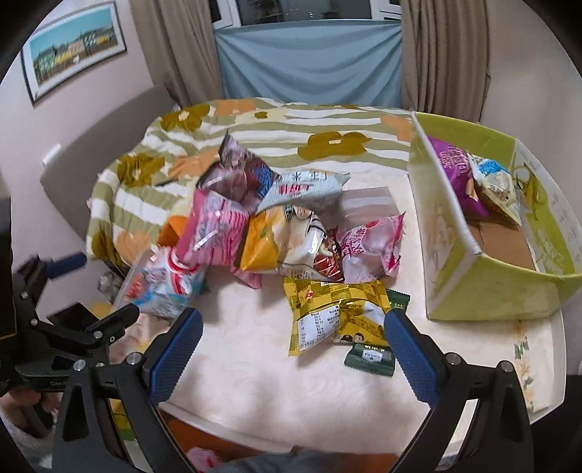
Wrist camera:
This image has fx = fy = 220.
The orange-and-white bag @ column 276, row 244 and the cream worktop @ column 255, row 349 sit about 10.9 cm from each other.
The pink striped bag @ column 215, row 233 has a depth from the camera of 22.1 cm.
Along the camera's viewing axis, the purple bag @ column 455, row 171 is 23.6 cm out.
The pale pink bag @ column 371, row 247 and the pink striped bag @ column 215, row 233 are 16.5 cm apart.
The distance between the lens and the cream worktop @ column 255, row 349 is 20.8 cm.
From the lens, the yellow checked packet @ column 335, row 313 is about 17.8 cm away.
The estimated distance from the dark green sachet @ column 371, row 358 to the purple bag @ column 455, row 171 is 26.4 cm.
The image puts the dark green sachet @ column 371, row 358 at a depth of 18.1 cm.
